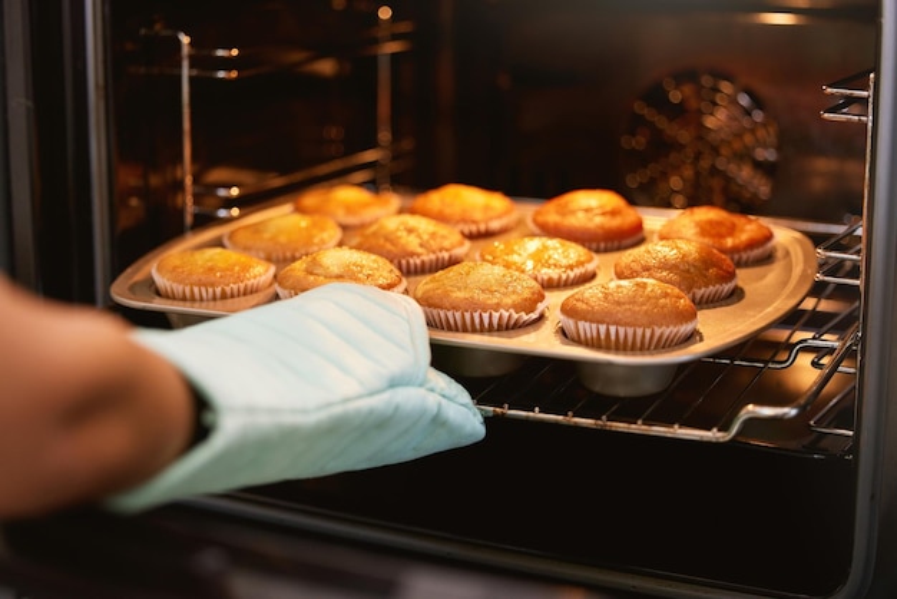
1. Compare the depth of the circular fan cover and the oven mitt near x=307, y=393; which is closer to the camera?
the oven mitt
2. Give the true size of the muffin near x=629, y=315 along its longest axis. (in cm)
about 7.7 centimetres
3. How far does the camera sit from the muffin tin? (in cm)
about 106.8 centimetres
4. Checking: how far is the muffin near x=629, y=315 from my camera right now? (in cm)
about 103.7 centimetres
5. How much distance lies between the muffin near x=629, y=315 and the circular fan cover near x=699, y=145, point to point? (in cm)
about 29.9 centimetres
